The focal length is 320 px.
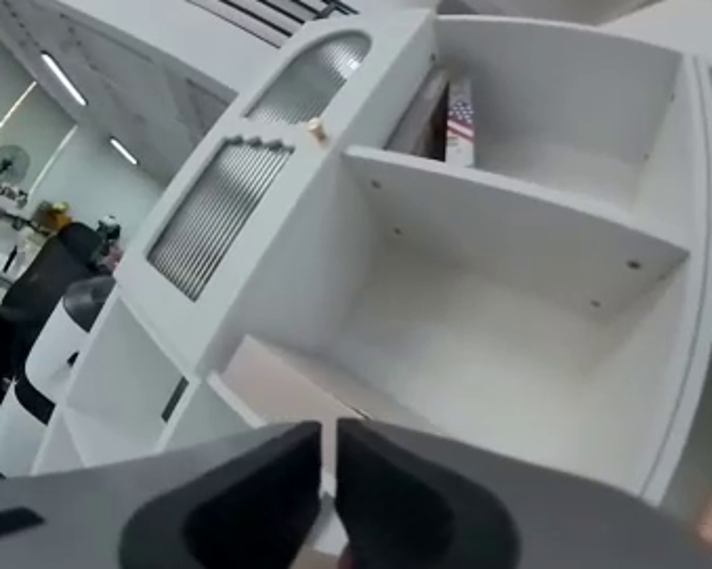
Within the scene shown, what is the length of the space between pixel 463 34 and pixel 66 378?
1.458m

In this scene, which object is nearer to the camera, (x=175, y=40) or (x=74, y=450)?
(x=74, y=450)

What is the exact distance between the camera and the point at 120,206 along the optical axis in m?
4.789

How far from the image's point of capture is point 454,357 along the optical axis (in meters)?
0.472

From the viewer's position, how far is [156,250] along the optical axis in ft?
1.429

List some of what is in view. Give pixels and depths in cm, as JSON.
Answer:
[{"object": "beige box", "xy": [290, 387], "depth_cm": 28.4}]

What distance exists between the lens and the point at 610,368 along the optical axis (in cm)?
31.8

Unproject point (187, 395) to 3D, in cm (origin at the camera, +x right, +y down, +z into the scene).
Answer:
(-19.1, 13.1, 33.0)

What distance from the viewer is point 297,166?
1.227ft

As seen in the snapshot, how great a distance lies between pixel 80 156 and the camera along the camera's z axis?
4.380m

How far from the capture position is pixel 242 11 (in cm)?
191.7

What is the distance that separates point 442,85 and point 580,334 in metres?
0.443

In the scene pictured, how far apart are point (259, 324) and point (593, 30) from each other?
0.608m

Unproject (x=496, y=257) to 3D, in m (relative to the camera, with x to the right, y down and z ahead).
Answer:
(0.192, -0.035, 0.416)

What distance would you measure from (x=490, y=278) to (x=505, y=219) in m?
0.169

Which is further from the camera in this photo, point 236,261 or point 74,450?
point 74,450

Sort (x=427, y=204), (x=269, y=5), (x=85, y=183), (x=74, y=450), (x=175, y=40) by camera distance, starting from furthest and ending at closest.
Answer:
(x=85, y=183), (x=269, y=5), (x=175, y=40), (x=74, y=450), (x=427, y=204)

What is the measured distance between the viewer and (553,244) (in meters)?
0.323
